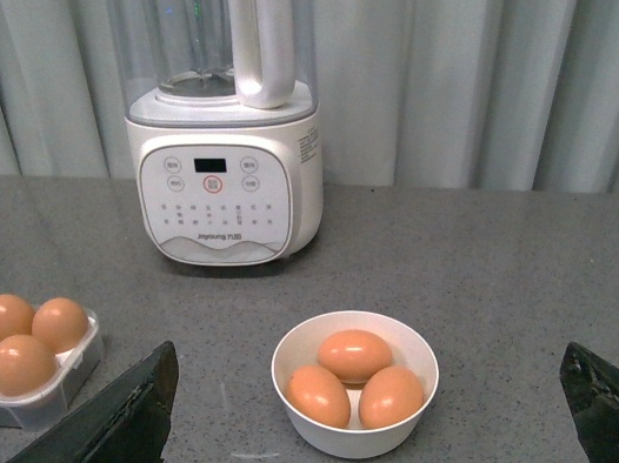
Q1. Please give the horizontal and the vertical move that line up the jaws with the egg seen at x=314, y=390. Report lengths in millimeters. Number only. Positive means right and down.
A1. (-14, +174)

Q2. How far is the white bowl seen at x=353, y=442 from where the fingertips are, in millimeters? Number only.
A2. 226

Q3. How far is the egg seen at x=314, y=390 beyond where the jaws currently end, along the gripper axis, in millimeters? Number only.
A3. 153

